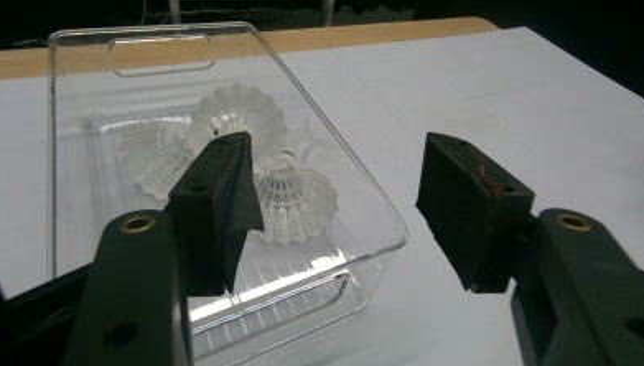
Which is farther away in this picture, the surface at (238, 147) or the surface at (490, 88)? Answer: The surface at (490, 88)
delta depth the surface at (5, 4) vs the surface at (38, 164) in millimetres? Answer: 1144 millimeters
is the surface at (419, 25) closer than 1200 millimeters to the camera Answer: Yes
